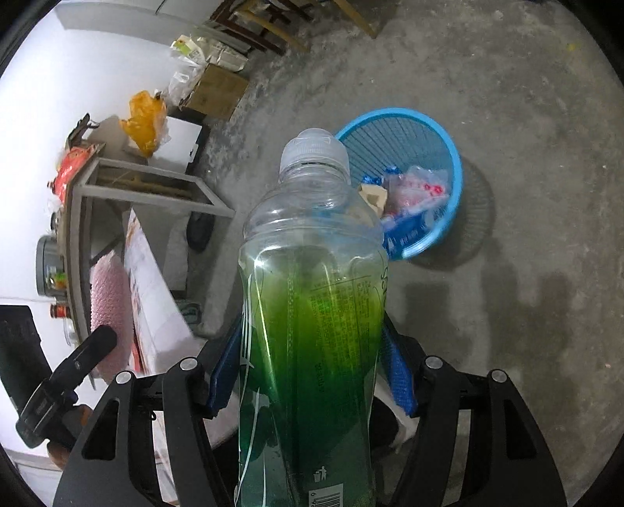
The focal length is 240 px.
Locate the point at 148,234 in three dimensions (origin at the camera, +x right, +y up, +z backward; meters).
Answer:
(-0.965, 0.140, -1.199)

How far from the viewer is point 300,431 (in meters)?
0.075

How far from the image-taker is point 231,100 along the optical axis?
1.114 m

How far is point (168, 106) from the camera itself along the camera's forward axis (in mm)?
1187

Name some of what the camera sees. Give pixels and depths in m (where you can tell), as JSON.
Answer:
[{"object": "metal rack", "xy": [117, 183], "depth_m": 1.087}, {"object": "blue basket", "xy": [448, 156]}, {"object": "green label", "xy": [312, 312], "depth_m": 0.084}]

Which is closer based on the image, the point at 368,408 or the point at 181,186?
the point at 368,408

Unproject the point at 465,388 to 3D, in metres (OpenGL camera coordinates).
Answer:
(0.055, -0.046, -0.062)

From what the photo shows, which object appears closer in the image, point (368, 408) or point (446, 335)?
point (368, 408)

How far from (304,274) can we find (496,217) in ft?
1.650

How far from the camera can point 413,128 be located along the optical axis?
1.109 feet

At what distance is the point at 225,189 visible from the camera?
1124 mm

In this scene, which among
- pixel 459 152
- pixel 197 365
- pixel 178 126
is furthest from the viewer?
pixel 178 126

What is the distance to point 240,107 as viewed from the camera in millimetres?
1117

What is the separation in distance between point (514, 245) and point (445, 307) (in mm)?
209

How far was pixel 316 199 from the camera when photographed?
10.1 cm

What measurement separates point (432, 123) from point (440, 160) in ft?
0.413

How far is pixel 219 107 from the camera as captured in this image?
3.630 ft

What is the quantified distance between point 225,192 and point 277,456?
1192mm
